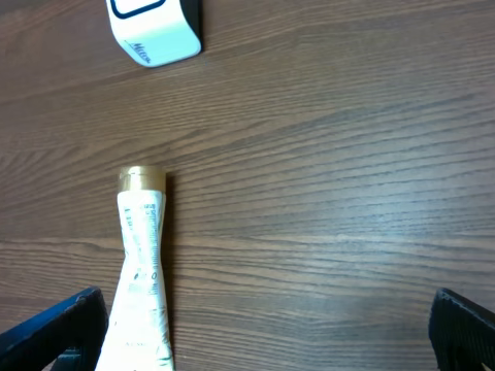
Q: Which of the white scanner seen at column 156, row 25 and the white tube seen at column 137, row 340 is closer to the fingertips of the robot arm?
A: white tube
